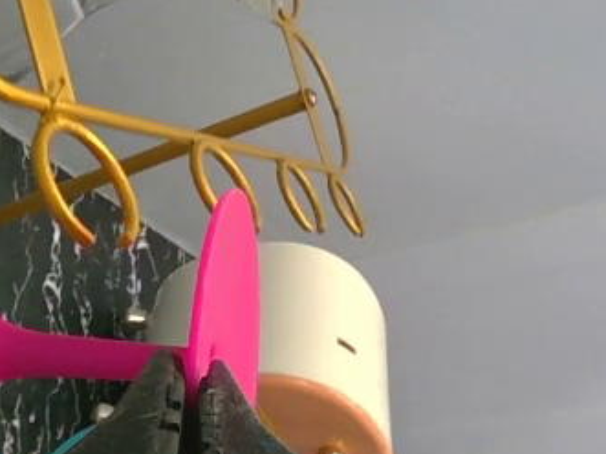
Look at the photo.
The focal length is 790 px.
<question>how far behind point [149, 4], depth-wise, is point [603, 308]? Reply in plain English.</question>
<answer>Point [603, 308] sits deeper in the scene than point [149, 4], by 34.4 centimeters.</answer>
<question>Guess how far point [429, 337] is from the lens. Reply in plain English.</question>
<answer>The depth of point [429, 337] is 101.0 centimeters.</answer>
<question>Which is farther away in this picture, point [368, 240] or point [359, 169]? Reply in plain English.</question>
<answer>Of point [368, 240] and point [359, 169], the one sitting further away is point [368, 240].</answer>
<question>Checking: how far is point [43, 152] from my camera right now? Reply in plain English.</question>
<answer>Along the camera's viewing axis, point [43, 152] is 16.4 centimeters out.</answer>
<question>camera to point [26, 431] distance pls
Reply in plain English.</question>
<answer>In camera coordinates, point [26, 431] has a depth of 62.1 centimeters.</answer>
